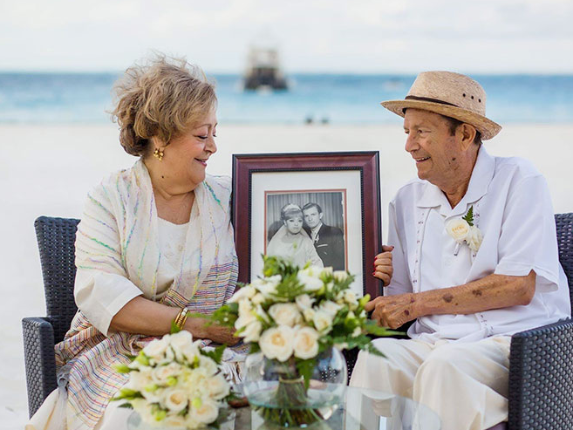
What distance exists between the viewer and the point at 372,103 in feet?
97.2

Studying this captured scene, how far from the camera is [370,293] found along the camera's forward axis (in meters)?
3.52

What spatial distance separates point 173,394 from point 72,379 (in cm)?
111

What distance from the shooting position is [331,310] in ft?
7.41

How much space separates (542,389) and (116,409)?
1536 mm

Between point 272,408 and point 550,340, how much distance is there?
4.04 ft

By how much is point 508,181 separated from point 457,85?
1.46 feet

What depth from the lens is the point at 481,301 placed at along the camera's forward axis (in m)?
3.31

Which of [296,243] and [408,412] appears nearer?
[408,412]

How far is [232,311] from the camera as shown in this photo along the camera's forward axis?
2386 mm

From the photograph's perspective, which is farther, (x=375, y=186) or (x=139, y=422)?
(x=375, y=186)

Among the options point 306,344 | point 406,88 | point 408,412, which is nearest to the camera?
point 306,344

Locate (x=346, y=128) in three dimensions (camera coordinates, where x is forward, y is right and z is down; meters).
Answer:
(22.84, 1.62, -2.32)

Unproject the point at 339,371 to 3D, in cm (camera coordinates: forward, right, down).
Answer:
(238, 15, 44)

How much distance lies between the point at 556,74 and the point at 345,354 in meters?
30.8

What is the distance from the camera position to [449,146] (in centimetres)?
350

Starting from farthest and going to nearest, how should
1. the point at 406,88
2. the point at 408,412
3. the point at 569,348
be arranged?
the point at 406,88, the point at 569,348, the point at 408,412

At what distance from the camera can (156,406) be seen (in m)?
2.30

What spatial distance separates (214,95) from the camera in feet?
11.6

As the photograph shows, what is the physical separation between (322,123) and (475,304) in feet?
76.8

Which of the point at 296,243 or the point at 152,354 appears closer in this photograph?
the point at 152,354

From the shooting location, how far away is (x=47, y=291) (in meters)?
3.69

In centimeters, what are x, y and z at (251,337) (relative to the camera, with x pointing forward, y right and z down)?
(225, -9, 32)
